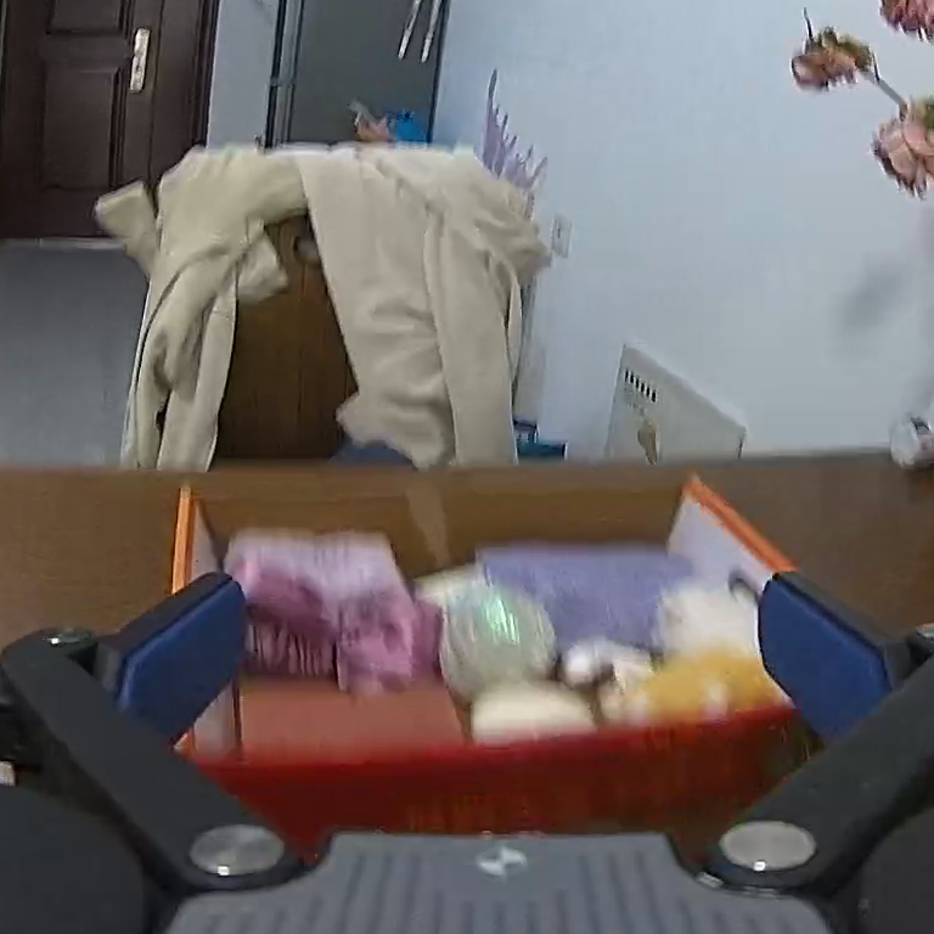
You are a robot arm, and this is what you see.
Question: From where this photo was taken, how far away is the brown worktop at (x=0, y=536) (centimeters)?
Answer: Its depth is about 53.0 centimeters.

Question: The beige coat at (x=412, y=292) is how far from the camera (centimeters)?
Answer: That's 119.9 centimeters.

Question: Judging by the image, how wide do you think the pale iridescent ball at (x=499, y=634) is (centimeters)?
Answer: 5.6 centimeters

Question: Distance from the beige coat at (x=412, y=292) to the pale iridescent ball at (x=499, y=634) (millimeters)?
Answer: Roughly 811 millimeters in a straight line.

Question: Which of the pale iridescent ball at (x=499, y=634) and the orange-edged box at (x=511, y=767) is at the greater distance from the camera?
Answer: I think the pale iridescent ball.

